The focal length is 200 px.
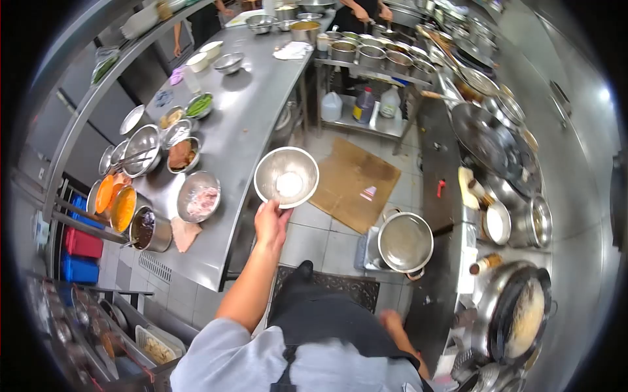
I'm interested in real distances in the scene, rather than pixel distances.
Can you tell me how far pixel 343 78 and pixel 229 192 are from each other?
5.642ft

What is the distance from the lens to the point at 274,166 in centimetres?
57.9

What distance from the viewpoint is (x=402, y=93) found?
1.355m

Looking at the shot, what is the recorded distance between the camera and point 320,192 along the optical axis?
1544mm

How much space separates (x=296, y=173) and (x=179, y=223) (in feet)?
1.421

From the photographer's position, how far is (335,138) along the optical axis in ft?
5.555

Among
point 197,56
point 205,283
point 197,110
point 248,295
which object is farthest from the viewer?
point 197,56

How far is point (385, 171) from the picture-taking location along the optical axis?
159.0 centimetres

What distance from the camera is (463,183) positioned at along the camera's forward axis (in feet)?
2.268

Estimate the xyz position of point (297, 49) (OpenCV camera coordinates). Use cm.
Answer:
(-11.6, -82.7, 86.7)

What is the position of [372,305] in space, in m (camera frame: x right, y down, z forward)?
(0.375, 0.736, 1.236)

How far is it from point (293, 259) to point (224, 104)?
1036mm

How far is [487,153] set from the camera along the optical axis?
0.710 meters

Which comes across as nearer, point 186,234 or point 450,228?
point 186,234

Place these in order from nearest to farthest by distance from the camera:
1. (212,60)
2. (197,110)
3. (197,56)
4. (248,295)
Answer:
(248,295)
(197,110)
(197,56)
(212,60)

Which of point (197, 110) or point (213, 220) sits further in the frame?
point (197, 110)

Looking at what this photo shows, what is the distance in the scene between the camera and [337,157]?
5.358 feet

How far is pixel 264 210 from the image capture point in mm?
467

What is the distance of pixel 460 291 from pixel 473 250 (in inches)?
6.47

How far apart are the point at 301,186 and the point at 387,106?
4.024 feet

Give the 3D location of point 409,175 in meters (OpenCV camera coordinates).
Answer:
(0.754, -0.212, 1.562)

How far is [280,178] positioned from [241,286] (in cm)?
33.5

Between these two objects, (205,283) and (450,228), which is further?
(450,228)
